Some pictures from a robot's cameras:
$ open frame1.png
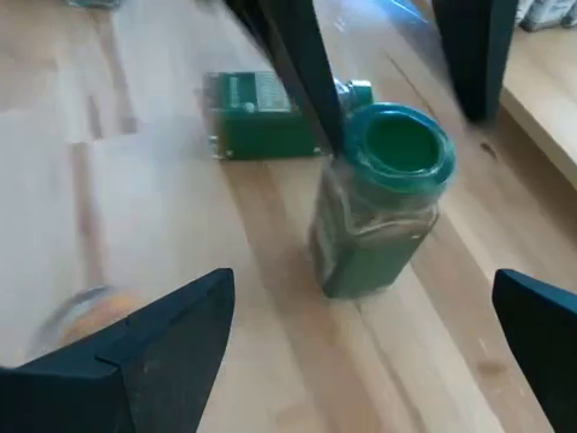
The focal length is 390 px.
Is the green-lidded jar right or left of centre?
Right.
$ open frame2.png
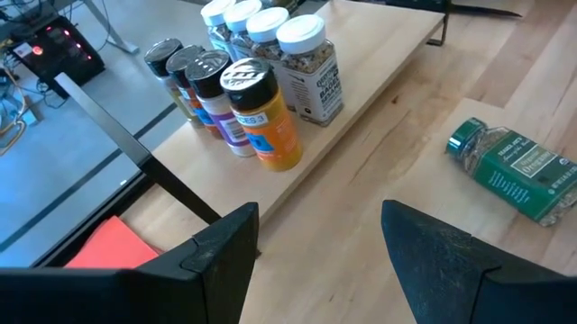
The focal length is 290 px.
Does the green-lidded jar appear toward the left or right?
Right.
